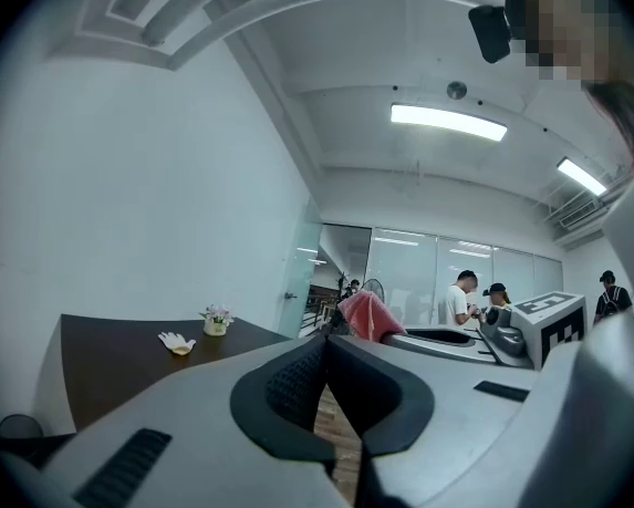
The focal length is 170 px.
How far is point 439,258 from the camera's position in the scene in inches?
109.33

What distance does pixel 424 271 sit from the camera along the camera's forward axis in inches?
110.59

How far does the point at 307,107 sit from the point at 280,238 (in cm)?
221.6

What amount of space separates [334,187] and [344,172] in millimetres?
479

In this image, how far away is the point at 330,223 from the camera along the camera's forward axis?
11.402 ft

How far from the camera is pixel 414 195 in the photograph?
3.111 m

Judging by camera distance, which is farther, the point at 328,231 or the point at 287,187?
the point at 328,231

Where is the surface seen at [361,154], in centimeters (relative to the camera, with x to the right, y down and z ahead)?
(89.2, -206.6, 307.9)

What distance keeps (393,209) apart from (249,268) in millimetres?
2944

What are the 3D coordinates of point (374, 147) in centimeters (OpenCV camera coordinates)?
(109.0, -206.9, 280.6)

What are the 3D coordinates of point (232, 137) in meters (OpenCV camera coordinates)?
(-0.674, -0.919, 1.100)

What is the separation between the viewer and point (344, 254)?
366.0cm

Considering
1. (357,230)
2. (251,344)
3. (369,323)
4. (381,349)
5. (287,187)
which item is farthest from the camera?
(357,230)

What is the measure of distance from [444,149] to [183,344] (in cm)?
410.1

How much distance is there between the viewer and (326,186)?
366.9 cm

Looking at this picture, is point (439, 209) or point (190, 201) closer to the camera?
point (190, 201)

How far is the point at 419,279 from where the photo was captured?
2802mm

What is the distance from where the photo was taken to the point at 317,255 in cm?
341.6

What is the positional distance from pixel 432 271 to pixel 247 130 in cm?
350.5

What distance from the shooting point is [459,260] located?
265.2 cm

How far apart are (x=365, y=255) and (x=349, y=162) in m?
2.009

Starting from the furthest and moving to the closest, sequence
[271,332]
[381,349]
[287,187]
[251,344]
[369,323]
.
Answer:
[287,187] → [271,332] → [251,344] → [369,323] → [381,349]
